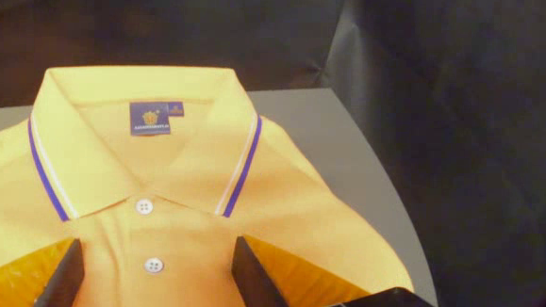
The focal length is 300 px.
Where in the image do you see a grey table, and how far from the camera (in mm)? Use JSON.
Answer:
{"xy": [343, 139], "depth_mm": 238}

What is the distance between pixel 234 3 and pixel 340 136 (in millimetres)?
411

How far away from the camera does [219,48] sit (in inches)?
22.64

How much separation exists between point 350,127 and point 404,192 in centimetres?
40.4

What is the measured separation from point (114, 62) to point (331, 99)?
0.468 m

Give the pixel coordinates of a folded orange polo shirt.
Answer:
(136,234)

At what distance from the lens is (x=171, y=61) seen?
1.893ft

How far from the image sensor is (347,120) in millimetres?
255

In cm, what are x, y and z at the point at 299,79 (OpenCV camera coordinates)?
(6.5, -18.3, 66.1)

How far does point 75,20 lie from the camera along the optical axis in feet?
1.288

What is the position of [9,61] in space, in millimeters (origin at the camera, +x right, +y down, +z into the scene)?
(-474, -195, 380)

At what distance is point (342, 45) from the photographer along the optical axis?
56.5 centimetres

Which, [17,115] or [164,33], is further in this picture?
[164,33]

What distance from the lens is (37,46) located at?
390 millimetres

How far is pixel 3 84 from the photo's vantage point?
16.13 inches

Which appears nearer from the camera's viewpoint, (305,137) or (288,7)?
(305,137)

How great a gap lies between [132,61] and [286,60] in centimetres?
32.2

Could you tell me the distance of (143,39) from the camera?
504 millimetres
